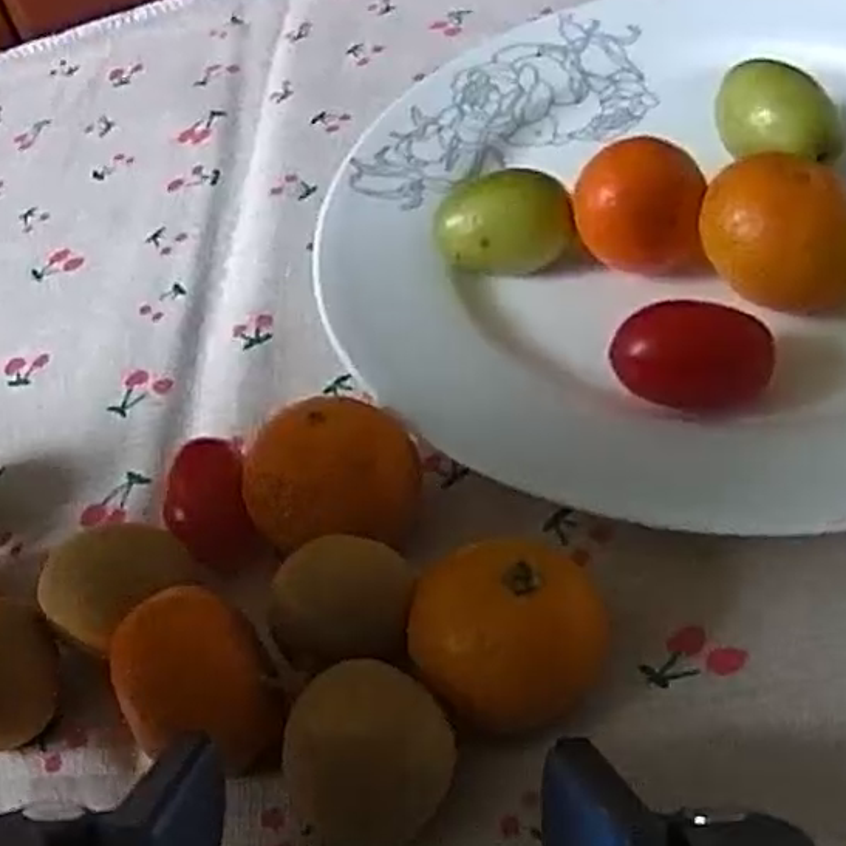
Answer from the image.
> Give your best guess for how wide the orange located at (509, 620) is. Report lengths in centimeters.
3.0 centimetres
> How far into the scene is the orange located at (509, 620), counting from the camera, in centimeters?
17.5 centimetres
